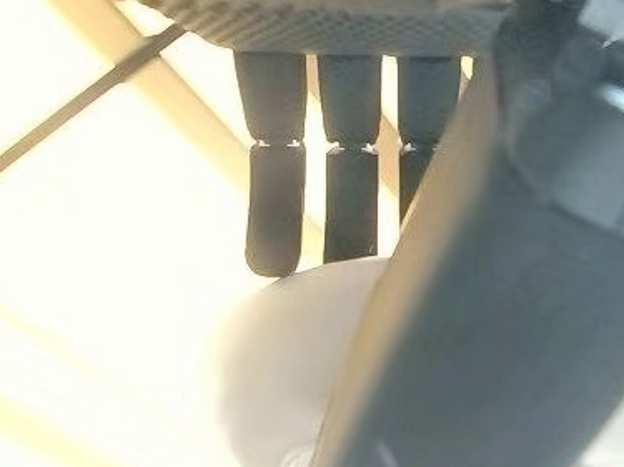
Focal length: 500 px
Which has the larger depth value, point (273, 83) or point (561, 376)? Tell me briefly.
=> Point (273, 83) lies farther out.
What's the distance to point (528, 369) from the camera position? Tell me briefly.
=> Maybe 6.2 cm.
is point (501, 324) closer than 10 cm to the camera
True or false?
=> True
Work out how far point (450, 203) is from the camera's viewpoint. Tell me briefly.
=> Estimated at 6.2 cm.
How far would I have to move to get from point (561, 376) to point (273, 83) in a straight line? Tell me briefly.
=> They're about 9.1 cm apart.
